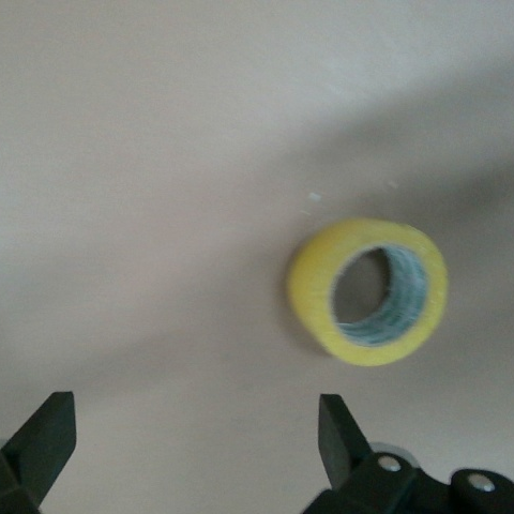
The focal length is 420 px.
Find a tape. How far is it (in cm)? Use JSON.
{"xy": [396, 329], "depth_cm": 33.9}
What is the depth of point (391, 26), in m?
0.32
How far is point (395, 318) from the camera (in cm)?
34.6
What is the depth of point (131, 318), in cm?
33.1
